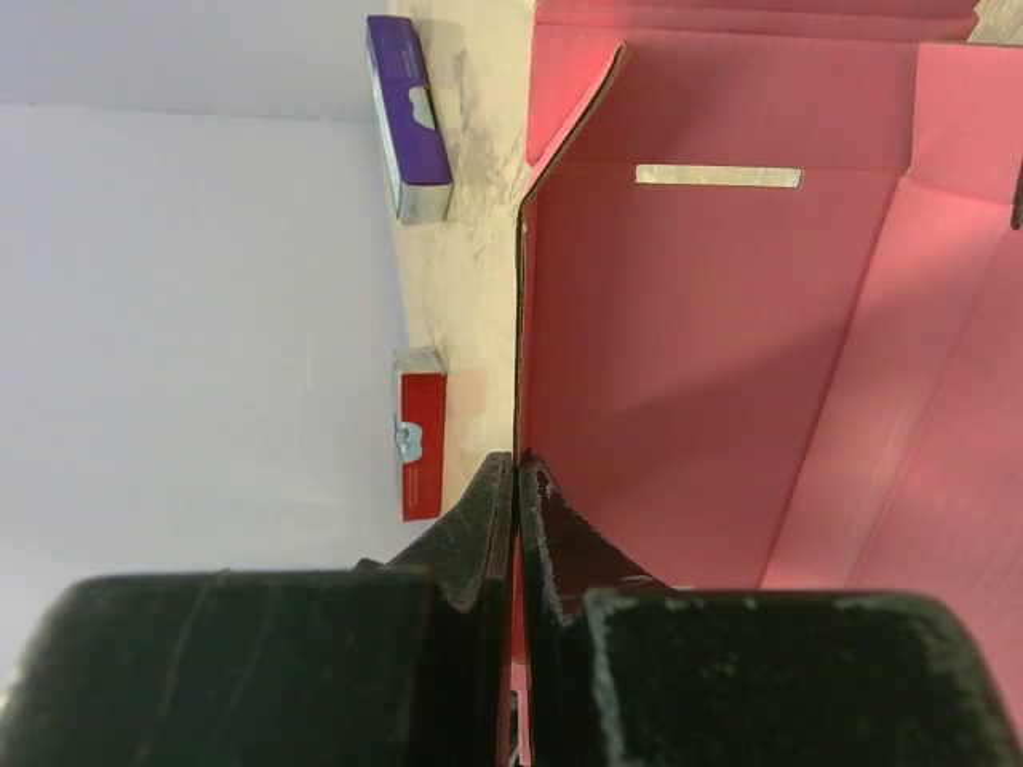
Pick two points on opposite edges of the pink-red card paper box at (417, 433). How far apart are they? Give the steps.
Real size ≈ 4.5 cm
Opposite edges: (395, 433), (443, 433)
Size in pixels = 443 - 395 = 48 px
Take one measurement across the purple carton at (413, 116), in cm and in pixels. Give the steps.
Real size ≈ 4.5 cm
Opposite edges: (379, 124), (434, 112)
Size in pixels = √((434 - 379)² + (124 - 112)²) = 56 px
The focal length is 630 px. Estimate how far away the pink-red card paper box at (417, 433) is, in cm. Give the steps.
Depth = focal length × real size / size in pixels = 630 × 4.5 / 48 = 59.1 cm
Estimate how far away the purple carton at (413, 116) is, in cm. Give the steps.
Depth = focal length × real size / size in pixels = 630 × 4.5 / 56 = 50.6 cm
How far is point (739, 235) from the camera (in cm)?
13.2
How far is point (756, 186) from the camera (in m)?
0.127
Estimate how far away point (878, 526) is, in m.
0.148
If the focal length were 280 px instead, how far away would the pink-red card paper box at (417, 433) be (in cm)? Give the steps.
Depth = focal length × real size / size in pixels = 280 × 4.5 / 48 = 26.2 cm
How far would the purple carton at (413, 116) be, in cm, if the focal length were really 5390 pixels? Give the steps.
Depth = focal length × real size / size in pixels = 5390 × 4.5 / 56 = 433.1 cm
